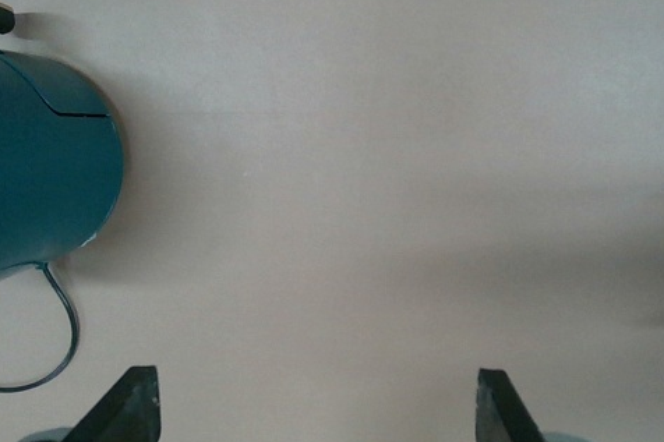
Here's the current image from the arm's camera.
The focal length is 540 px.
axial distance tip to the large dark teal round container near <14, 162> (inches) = 10.1
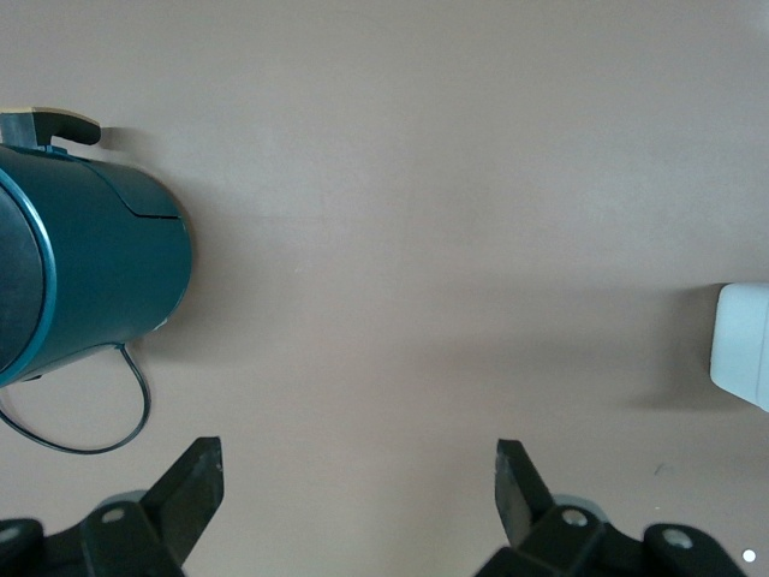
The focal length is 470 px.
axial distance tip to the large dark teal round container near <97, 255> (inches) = 10.0
